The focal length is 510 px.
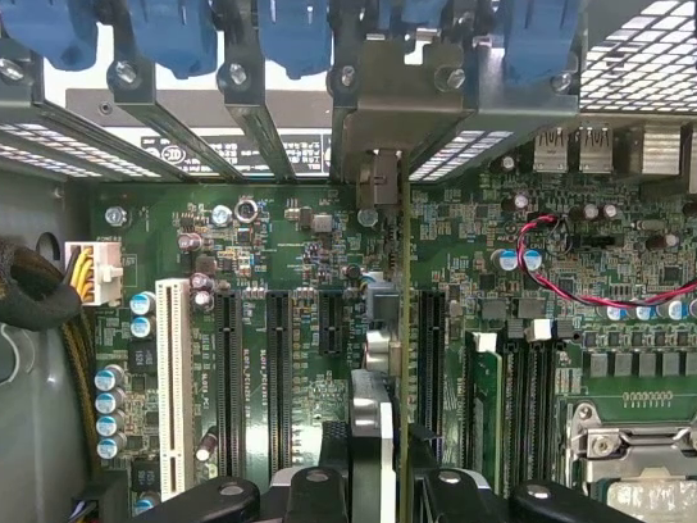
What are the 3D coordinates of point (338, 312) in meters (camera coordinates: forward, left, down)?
(0.202, 0.004, 0.020)

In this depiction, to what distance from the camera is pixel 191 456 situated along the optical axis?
19.7cm

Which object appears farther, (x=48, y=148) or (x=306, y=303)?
(x=306, y=303)

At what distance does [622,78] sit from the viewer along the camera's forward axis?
13.8 cm

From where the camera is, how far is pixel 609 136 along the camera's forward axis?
0.191 m

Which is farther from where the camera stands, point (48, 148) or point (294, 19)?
point (48, 148)

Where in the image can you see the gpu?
[391, 350]

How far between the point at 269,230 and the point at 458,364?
9.4 cm

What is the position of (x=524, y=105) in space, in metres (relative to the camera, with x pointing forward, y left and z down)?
(0.097, -0.034, -0.030)

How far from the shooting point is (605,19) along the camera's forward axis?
0.100m

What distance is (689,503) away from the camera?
0.206 metres

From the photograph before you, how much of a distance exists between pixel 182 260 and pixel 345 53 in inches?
5.19

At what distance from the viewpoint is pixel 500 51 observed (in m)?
0.094

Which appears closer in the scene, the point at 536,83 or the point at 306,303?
the point at 536,83

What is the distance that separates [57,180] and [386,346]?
134 mm

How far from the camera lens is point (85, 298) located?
175 mm

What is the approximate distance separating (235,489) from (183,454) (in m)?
0.105

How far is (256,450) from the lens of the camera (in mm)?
203
